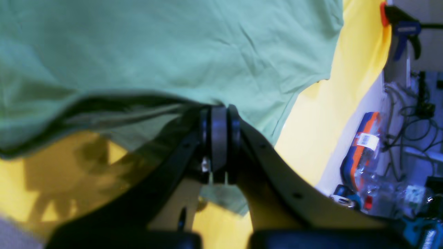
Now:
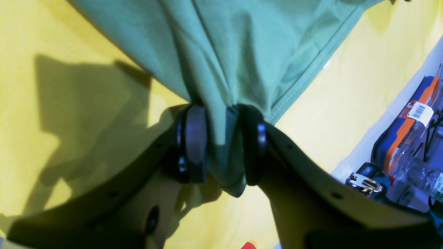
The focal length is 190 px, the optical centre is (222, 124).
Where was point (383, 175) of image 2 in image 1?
[353, 193]
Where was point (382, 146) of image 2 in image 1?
[345, 170]
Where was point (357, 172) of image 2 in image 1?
[334, 193]
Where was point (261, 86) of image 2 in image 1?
hidden
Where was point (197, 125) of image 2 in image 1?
moved
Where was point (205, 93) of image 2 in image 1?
moved
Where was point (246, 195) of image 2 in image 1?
hidden
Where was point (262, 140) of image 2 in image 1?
on the gripper
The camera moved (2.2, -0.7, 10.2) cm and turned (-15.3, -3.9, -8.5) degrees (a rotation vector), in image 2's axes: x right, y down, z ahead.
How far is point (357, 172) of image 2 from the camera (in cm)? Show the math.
Match in image 1: (334, 193)
Lens distortion: small
With the camera's turn undone = (334, 193) rotated by (15.3, 3.9, 8.5) degrees = (336, 157)
Parallax in x = 336 - 357 = -21 px
Pixels from centre = 336 - 222 = 114 px
Depth = (focal length · move right - pixels from centre · move ahead) / parallax = (190 · 2.2 - 114 · 10.2) / (-21) = (418 - 1162.8) / (-21) = -744.8 / (-21) = 35.5 cm
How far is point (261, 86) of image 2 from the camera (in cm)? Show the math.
Match in image 1: hidden, so can't triangulate
Depth ≈ 11.4 cm
